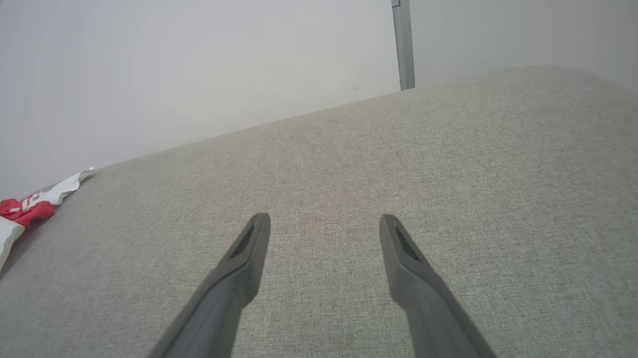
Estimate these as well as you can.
<question>Compare the depth of the spot at pixel 322,12 and the spot at pixel 474,186; which is closer to the camera?</question>
<answer>the spot at pixel 474,186</answer>
<question>Compare the depth of the spot at pixel 14,343 and the spot at pixel 295,316; which is closer to the camera?</question>
<answer>the spot at pixel 295,316</answer>
<question>Compare the depth of the spot at pixel 405,349 and the spot at pixel 14,228; which is closer to the camera?</question>
<answer>the spot at pixel 405,349</answer>
<question>please estimate depth for the spot at pixel 229,162</question>
<answer>approx. 35.6 cm</answer>
<question>how far apart the spot at pixel 295,316 and the spot at pixel 229,162</question>
<answer>approx. 23.0 cm</answer>
<question>how far the spot at pixel 405,349 from the spot at pixel 14,343</question>
<answer>approx. 32.2 cm</answer>
